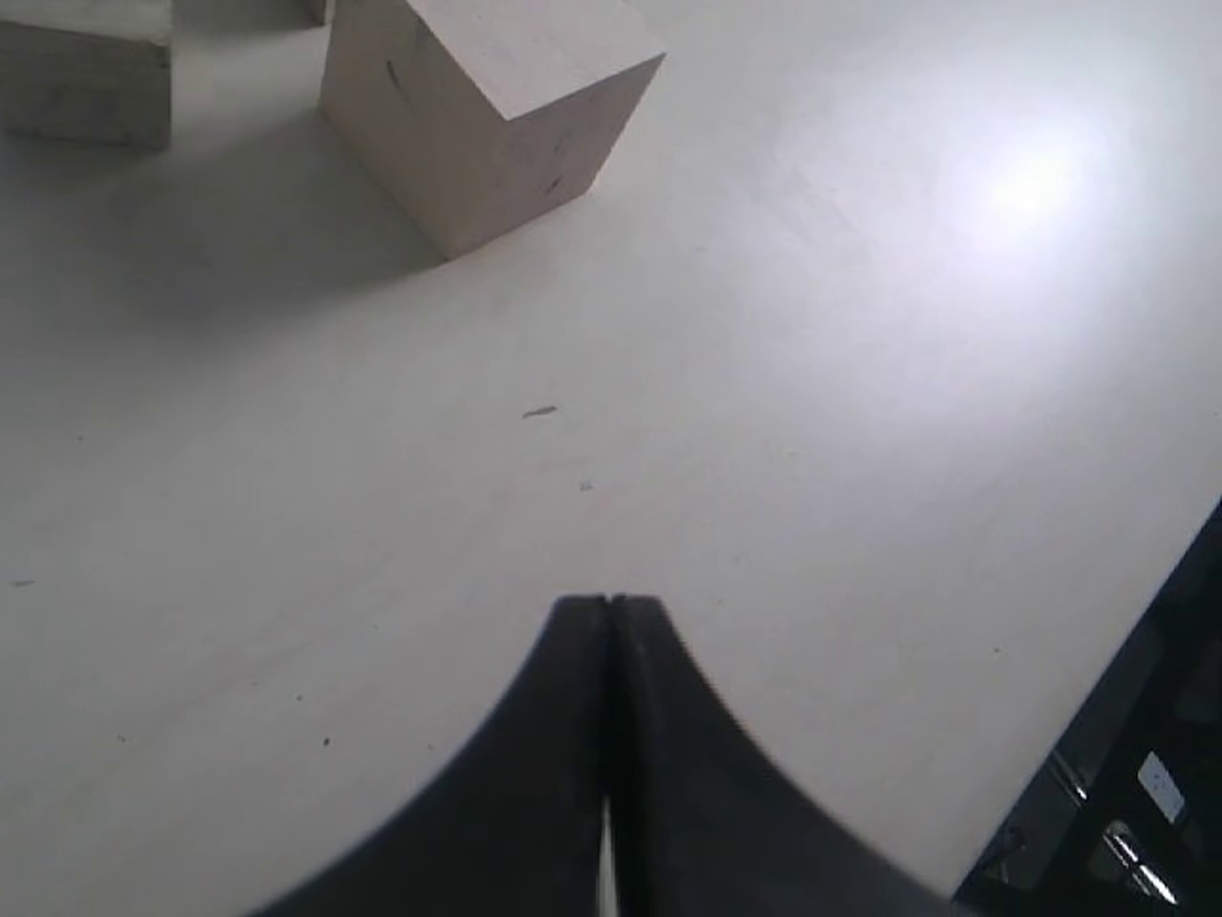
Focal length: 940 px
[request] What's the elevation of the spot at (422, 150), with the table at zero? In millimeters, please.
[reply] 35mm
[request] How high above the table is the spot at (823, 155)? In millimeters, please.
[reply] 0mm
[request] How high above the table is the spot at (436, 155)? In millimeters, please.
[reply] 39mm
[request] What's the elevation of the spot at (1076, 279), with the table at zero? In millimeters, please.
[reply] 0mm
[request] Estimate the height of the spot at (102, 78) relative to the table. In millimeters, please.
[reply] 29mm
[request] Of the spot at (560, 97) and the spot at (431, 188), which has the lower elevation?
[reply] the spot at (431, 188)
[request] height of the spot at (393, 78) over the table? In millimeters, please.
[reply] 50mm
